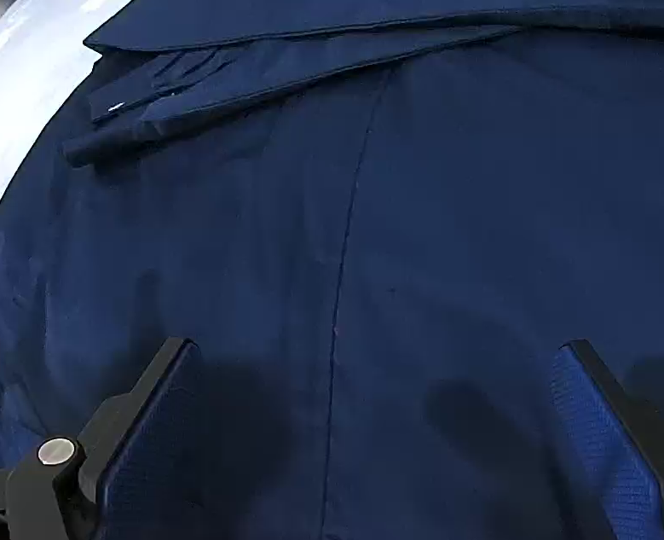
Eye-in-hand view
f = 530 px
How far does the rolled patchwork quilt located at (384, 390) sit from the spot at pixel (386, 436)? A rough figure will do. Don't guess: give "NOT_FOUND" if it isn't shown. NOT_FOUND
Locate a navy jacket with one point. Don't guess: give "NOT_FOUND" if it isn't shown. (472, 212)
